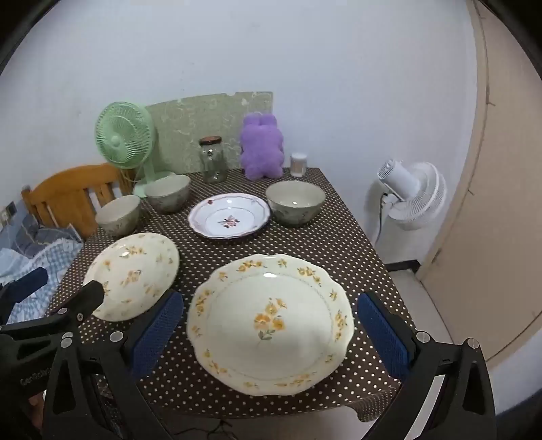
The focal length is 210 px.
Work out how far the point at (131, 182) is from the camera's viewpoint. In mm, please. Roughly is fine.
658
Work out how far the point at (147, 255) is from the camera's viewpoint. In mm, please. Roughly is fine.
367
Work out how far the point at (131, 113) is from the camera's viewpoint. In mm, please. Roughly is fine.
393
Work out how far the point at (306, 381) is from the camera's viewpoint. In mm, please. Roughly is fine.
201
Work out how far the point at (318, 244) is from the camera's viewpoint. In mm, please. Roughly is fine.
449
